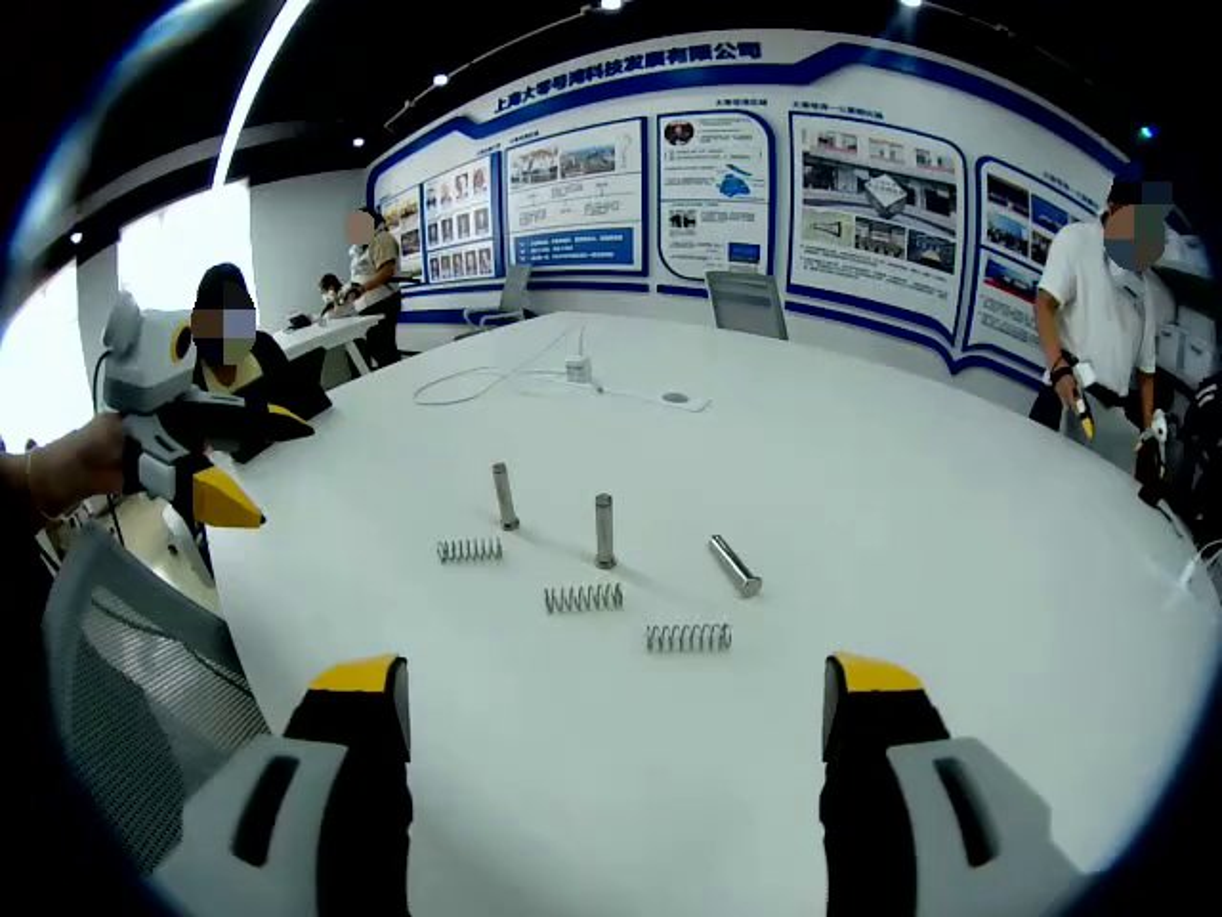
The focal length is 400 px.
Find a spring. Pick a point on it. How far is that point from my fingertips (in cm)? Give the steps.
Where the fingertips would meet: pixel (630, 656), depth ~ 12.5 cm
Spring: pixel (608, 593), depth ~ 26.0 cm
Ahead = object depth - fingertip depth = 26.0 - 12.5 = 13.5 cm
Right of the fingertips ~ -1.1 cm
Down from the fingertips ~ 1.9 cm
Distance = sqrt(ahead**2 + right**2 + down**2) = sqrt(13.5**2 + (-1.1)**2 + 1.9**2) = 13.7 cm
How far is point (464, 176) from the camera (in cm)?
249.8
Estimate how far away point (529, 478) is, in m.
0.397
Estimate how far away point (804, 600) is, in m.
0.254
